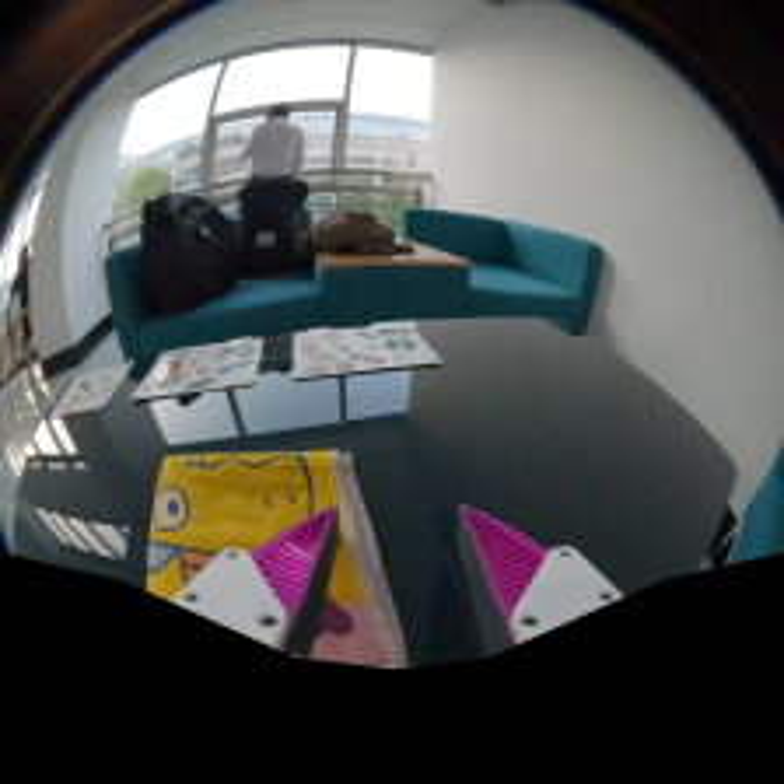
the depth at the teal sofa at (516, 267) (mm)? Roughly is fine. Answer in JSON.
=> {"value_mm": 1443}
